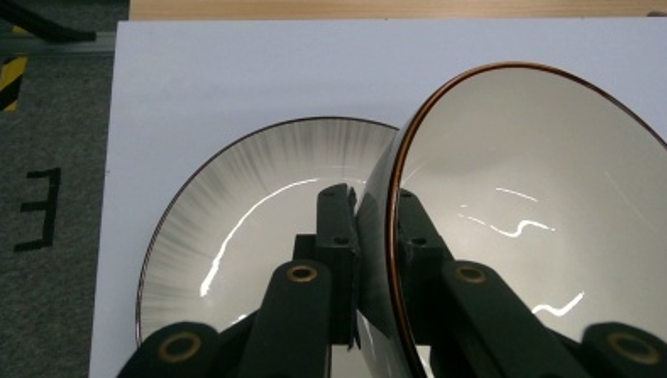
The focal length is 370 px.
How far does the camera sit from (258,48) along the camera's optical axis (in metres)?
0.27

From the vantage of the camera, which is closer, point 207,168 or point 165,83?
point 207,168

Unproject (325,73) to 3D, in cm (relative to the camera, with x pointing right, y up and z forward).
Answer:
(-0.6, 8.2, 26.4)

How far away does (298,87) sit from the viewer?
0.25 m

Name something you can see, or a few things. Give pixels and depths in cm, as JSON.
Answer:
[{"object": "plate", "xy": [256, 212], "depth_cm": 19.9}]

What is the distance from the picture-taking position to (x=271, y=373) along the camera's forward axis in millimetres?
48

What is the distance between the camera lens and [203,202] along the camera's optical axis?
7.07 inches

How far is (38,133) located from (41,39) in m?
0.33

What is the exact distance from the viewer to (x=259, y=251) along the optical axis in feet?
0.63

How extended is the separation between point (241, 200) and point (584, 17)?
0.37 meters

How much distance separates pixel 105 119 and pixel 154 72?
874 mm

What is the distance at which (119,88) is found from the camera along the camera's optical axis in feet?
0.76

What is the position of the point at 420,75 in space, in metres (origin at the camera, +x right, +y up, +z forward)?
(0.066, 0.085, 0.279)

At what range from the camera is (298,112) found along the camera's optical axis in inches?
9.59

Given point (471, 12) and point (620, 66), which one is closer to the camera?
point (620, 66)

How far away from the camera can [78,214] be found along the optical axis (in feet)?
2.73

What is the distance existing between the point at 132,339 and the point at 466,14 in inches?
14.98

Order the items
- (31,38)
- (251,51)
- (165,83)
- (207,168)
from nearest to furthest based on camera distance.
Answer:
(207,168), (165,83), (251,51), (31,38)
